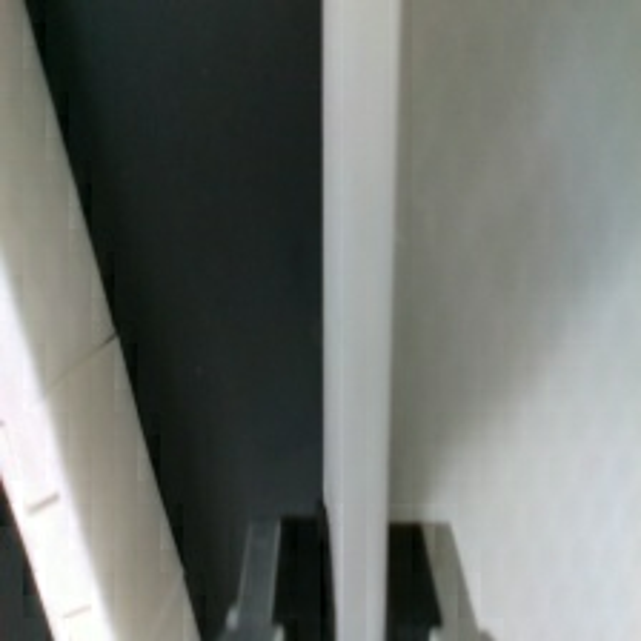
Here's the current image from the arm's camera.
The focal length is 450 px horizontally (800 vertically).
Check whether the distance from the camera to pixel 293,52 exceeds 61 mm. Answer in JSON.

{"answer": true}

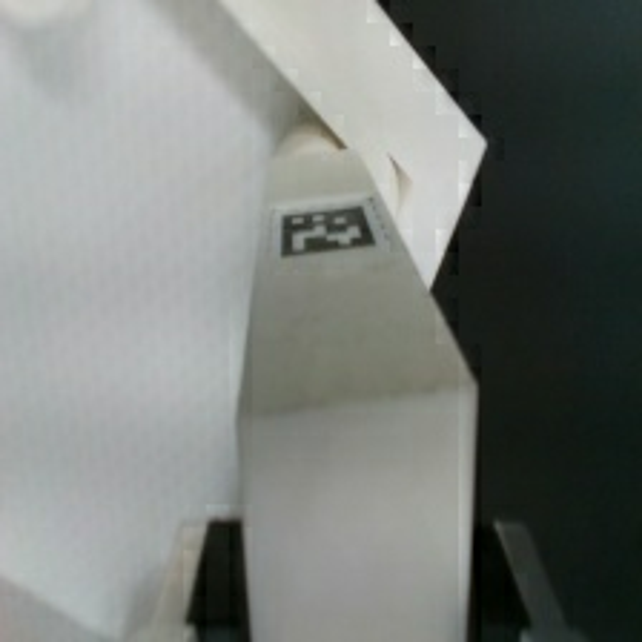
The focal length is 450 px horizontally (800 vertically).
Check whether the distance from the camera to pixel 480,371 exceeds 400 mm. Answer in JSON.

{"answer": false}

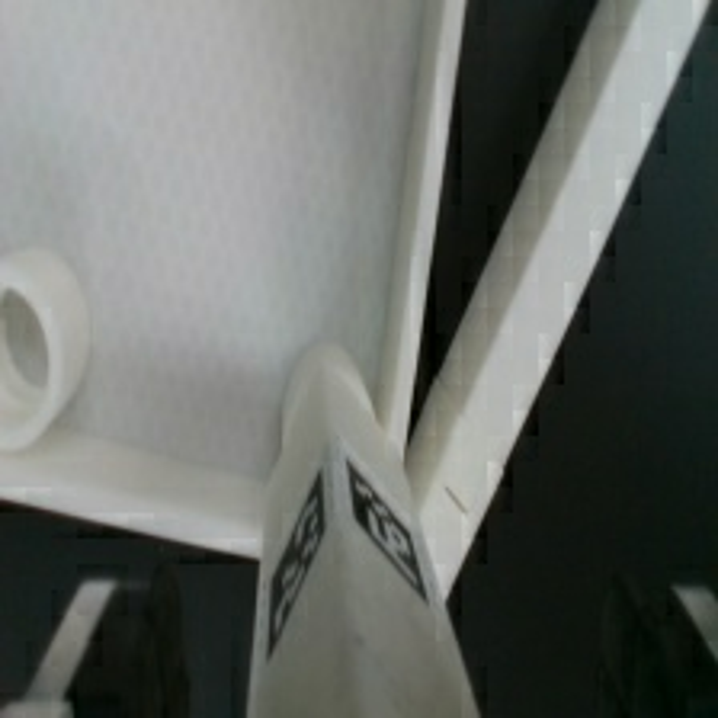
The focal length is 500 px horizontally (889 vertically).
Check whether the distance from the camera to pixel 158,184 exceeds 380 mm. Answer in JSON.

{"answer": false}

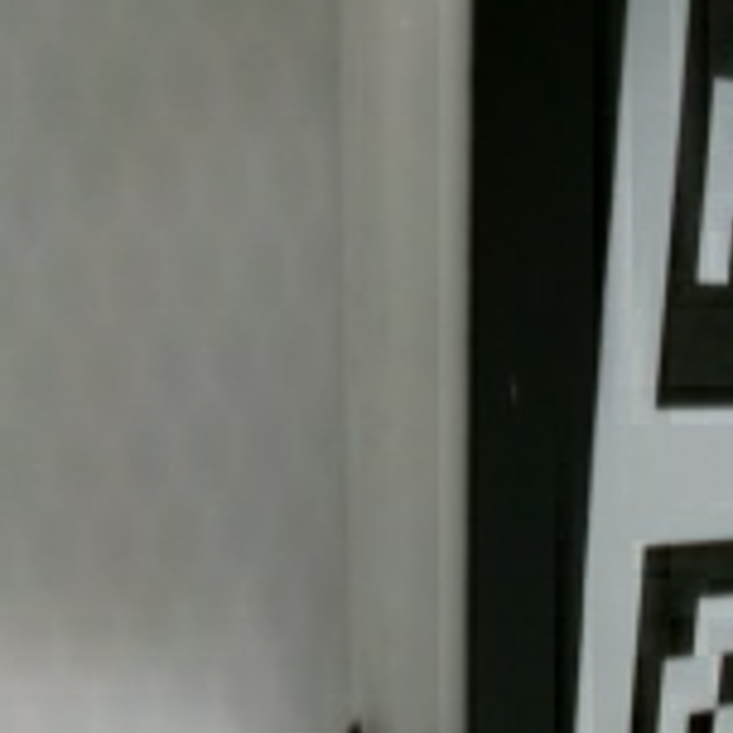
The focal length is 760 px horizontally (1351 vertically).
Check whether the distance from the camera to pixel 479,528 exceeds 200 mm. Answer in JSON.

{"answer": false}

